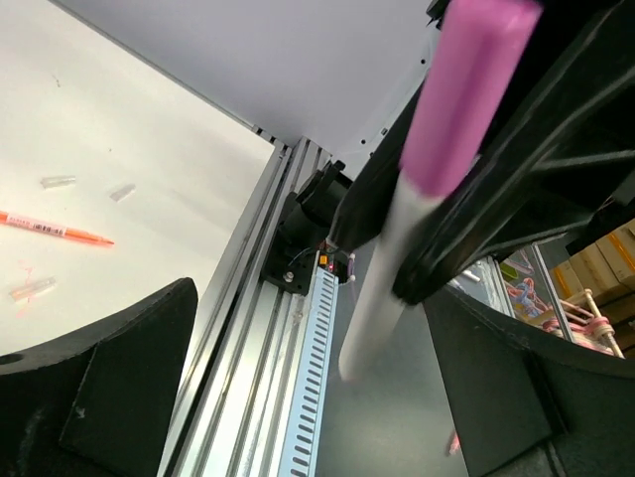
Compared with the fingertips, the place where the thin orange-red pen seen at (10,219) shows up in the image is higher.
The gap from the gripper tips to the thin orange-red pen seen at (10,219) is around 0.36 meters.
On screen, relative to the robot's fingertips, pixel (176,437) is lower.
